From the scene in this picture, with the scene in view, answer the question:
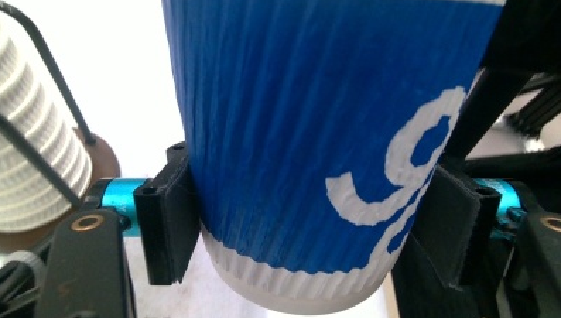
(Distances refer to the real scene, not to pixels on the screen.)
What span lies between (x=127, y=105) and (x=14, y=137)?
0.160 m

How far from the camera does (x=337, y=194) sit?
61 millimetres

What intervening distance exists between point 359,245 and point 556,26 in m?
0.304

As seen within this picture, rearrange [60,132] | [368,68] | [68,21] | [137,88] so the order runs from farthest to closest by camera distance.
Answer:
[68,21] → [137,88] → [60,132] → [368,68]

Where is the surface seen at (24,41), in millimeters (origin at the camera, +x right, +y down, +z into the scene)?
(-279, -128, 325)

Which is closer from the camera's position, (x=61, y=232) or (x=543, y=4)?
(x=61, y=232)

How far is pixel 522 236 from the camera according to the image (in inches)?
2.58

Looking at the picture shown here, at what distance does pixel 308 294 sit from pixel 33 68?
0.189m

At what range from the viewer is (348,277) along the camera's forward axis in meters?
0.078

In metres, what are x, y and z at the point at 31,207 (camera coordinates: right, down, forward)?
(-0.158, 0.031, 0.191)

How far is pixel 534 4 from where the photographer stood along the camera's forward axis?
0.240 metres

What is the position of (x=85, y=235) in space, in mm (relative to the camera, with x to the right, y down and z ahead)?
(-39, 15, 61)

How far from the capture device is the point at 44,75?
30.4 cm

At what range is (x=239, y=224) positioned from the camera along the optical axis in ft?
0.237

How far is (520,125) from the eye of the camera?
1.420 meters

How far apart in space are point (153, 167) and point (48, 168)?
9.3 cm

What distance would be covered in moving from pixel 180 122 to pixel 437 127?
0.270 m

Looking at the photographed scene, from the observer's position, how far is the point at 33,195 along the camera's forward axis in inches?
7.29

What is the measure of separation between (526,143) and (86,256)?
1.773 m

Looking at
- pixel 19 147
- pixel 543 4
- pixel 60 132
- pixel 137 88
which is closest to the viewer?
pixel 19 147

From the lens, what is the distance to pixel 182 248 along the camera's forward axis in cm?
8.1

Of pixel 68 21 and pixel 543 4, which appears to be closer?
pixel 543 4

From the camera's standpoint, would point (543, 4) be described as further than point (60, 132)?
Yes
